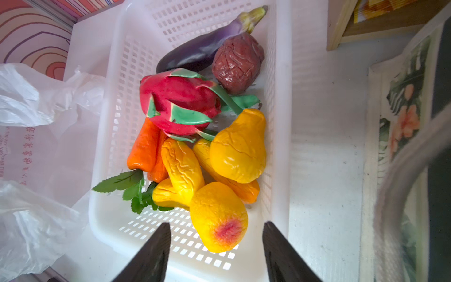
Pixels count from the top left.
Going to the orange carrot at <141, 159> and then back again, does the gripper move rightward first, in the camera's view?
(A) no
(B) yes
(A) no
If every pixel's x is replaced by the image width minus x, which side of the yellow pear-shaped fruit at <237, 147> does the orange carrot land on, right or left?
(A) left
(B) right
(B) right
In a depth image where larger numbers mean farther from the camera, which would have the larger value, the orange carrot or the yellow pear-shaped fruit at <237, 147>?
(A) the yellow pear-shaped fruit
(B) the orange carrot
(B) the orange carrot
